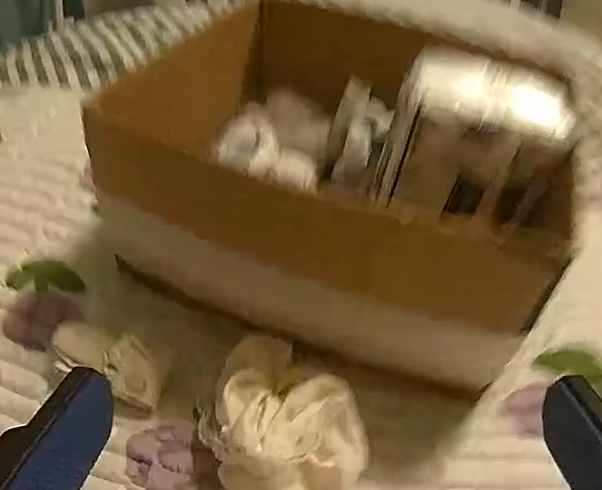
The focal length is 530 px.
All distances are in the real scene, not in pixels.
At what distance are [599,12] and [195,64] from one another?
250.4cm

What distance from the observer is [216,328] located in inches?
10.42

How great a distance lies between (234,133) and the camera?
275 mm

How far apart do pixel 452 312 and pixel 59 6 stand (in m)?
2.010

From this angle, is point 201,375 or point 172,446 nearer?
point 172,446

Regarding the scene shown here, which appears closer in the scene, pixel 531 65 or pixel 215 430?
pixel 215 430

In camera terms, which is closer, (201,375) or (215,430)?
(215,430)

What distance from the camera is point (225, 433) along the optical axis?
0.191 meters

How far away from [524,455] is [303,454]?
10.7 cm

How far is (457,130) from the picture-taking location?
0.215 metres

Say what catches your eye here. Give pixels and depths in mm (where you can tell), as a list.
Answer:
- cardboard box [323, 248]: 197 mm
- small clear-wrapped white packet [114, 359]
- tissue pack [467, 129]: 214 mm

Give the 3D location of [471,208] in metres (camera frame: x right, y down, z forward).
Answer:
(0.081, -0.017, 0.241)

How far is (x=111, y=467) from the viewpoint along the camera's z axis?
20.7 centimetres

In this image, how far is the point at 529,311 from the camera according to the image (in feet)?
0.609

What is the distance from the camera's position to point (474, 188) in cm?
23.3

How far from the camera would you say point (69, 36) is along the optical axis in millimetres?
486

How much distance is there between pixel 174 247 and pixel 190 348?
0.179ft

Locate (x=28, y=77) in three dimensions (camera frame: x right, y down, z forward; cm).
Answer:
(-25.5, -15.1, 42.1)
